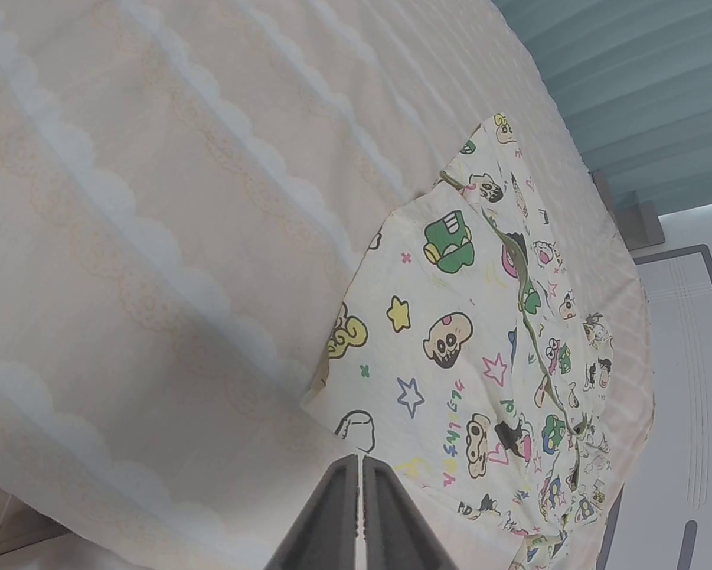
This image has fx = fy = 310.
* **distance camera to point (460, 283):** 22.5 centimetres
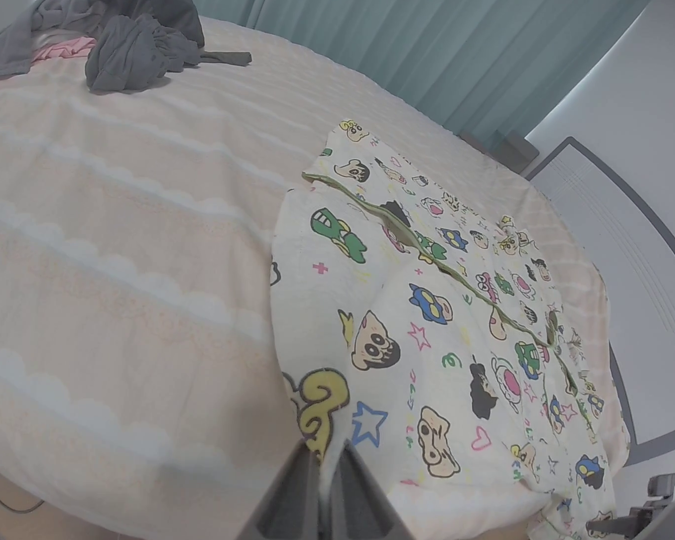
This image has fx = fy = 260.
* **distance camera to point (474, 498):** 13.8 centimetres
